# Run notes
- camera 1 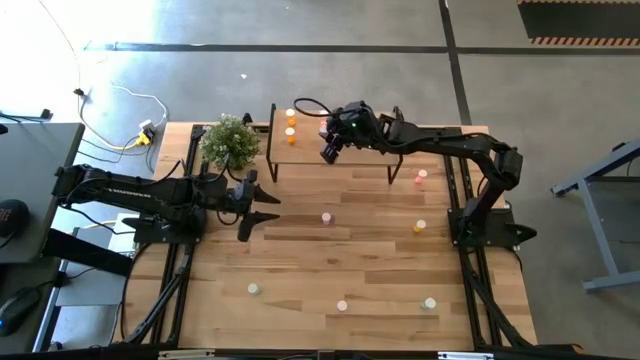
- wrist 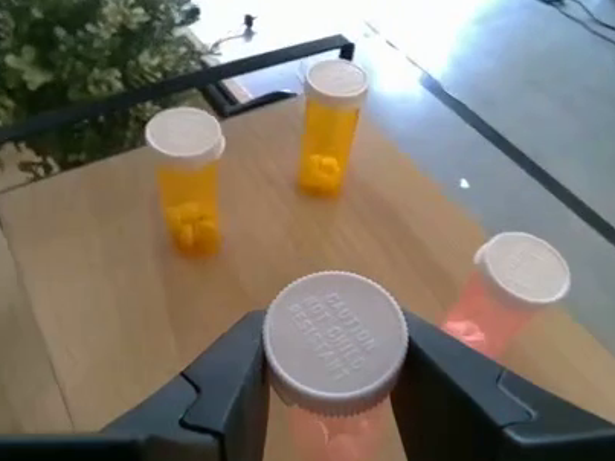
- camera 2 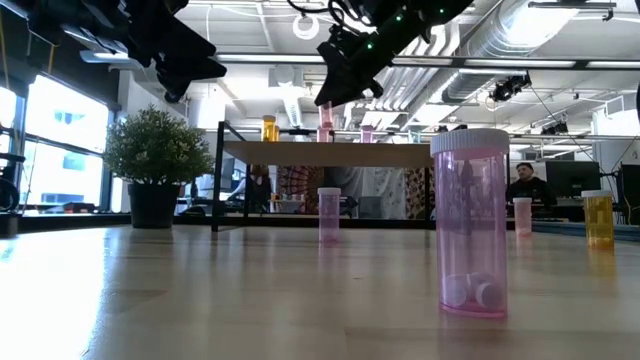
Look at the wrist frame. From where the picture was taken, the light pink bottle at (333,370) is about 8.4 centimeters away.
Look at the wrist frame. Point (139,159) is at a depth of 24.7 centimeters.
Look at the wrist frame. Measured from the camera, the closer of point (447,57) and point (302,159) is point (302,159).
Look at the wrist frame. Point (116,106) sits 22.6 centimeters from the camera.
